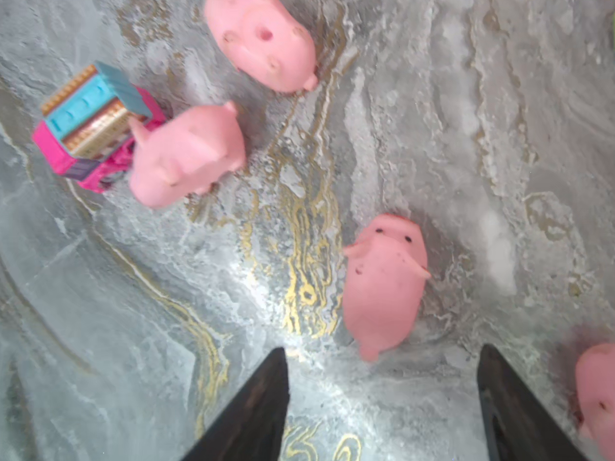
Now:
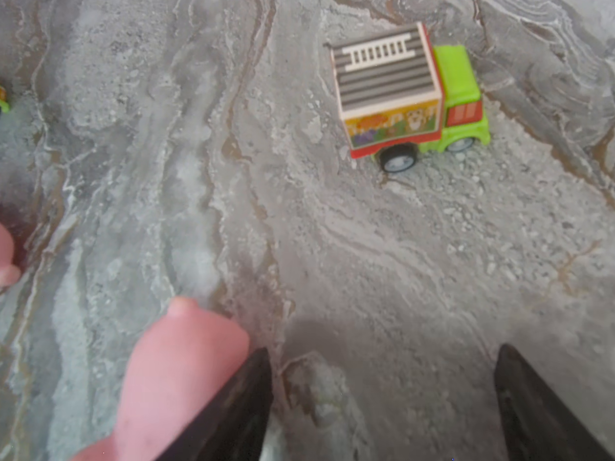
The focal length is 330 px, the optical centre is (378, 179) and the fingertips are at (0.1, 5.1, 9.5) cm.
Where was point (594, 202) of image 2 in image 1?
out of view
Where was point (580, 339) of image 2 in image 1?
out of view
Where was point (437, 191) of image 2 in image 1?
out of view
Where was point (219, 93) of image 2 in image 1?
out of view
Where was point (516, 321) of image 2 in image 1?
out of view
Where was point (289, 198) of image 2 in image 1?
[539, 75]
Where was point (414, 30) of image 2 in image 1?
out of view
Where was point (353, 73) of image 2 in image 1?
out of view
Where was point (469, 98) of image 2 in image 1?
out of view
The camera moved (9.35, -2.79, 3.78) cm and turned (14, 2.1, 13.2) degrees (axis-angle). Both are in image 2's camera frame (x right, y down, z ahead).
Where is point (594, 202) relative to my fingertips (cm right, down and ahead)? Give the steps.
Match in image 1: out of view, so can't triangulate
Estimated depth ≈ 11.2 cm
Right of the camera = (x - centre x) * depth / focal length = (594 - 378) * 11.2 / 330 = 7.3 cm
Down from the camera = (y - centre y) * depth / focal length = (202 - 179) * 11.2 / 330 = 0.8 cm
From the fingertips = (right, down, depth) - fingertips = (7.3, 0.8, 11.2) - (0.1, 5.1, 9.5) = (7.2, -4.3, 1.7) cm
If I closed now, would that point be between the fingertips? no
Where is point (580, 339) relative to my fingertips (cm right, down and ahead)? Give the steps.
Match in image 1: out of view, so can't triangulate
Estimated depth ≈ 9.9 cm
Right of the camera ≈ 6.1 cm
Down from the camera ≈ 4.5 cm
From the fingertips = (right, down, depth) - fingertips = (6.1, 4.5, 9.9) - (0.1, 5.1, 9.5) = (6.0, -0.6, 0.4) cm
If I closed now, would that point be between the fingertips? no
